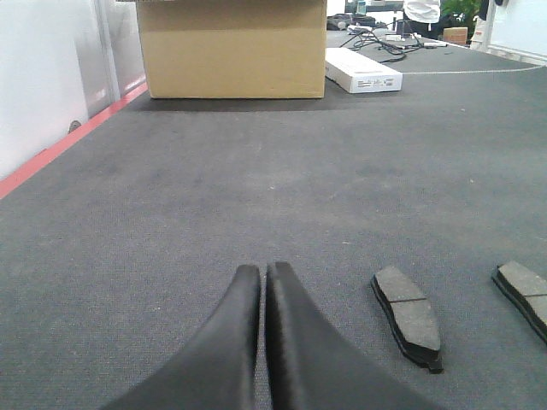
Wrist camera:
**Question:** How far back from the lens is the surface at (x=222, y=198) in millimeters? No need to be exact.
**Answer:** 560 mm

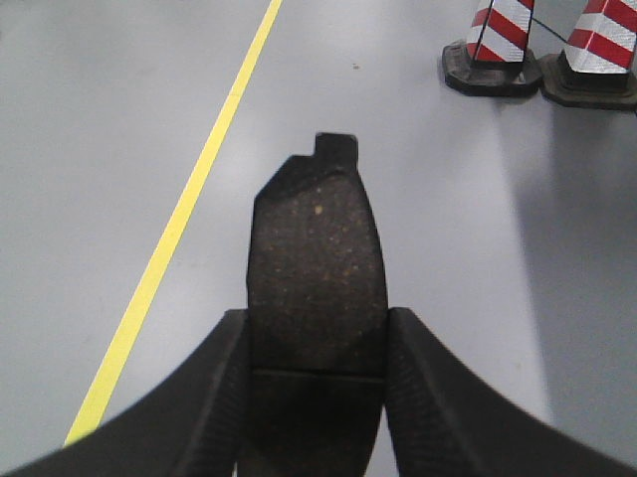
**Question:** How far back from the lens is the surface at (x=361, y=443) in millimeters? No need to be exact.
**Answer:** 132 mm

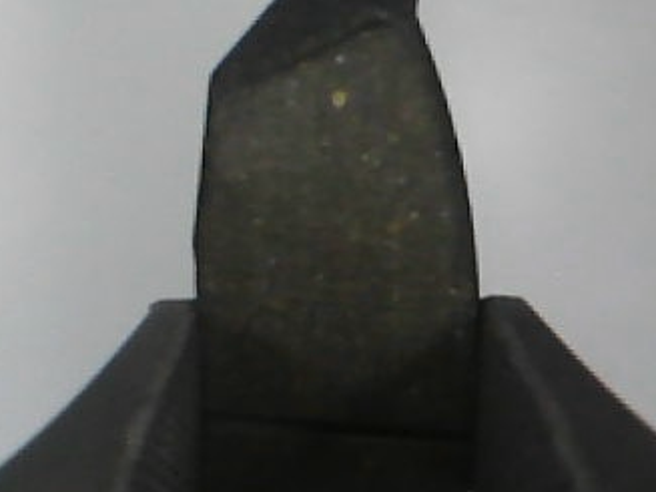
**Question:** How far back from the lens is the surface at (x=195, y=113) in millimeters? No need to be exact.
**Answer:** 1511 mm

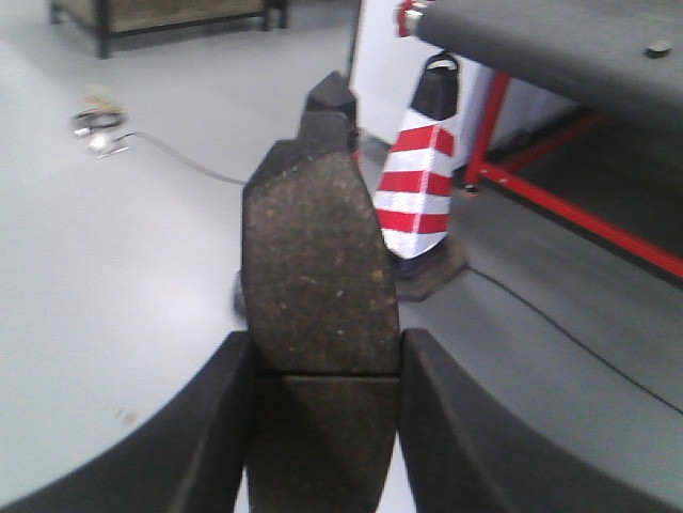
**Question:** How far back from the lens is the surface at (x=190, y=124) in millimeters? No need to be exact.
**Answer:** 2272 mm

